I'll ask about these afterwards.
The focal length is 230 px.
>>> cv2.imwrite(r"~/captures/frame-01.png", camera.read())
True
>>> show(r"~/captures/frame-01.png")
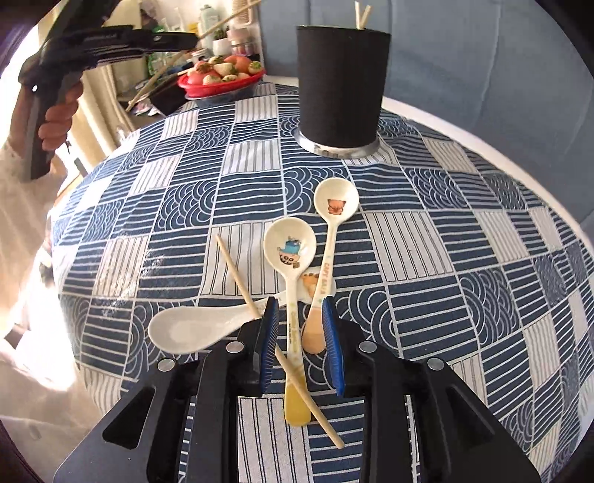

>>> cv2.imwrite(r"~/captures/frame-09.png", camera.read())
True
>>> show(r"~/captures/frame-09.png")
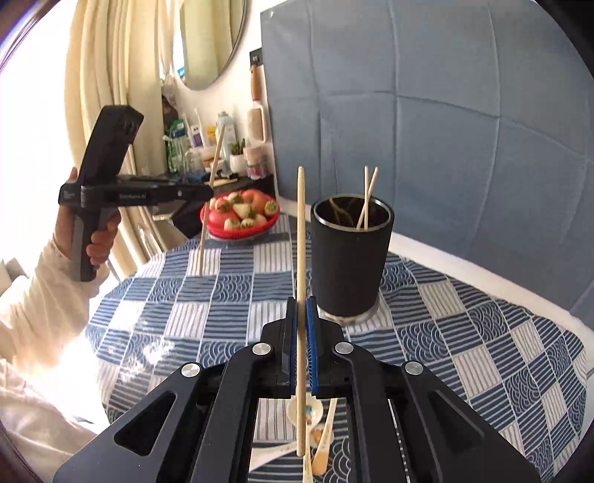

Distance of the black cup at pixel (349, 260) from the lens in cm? About 26.3 cm
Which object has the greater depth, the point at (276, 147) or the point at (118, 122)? The point at (276, 147)
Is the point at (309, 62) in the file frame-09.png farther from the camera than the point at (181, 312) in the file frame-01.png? Yes
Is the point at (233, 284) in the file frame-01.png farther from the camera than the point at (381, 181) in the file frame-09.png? No
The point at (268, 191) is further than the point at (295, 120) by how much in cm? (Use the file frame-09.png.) About 18.5 cm
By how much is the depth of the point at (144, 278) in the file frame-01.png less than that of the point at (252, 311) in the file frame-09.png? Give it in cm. 17.5 cm
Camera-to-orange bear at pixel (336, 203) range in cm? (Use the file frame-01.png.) About 21.2 cm
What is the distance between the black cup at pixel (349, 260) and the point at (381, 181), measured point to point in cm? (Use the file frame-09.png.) About 28.8 cm
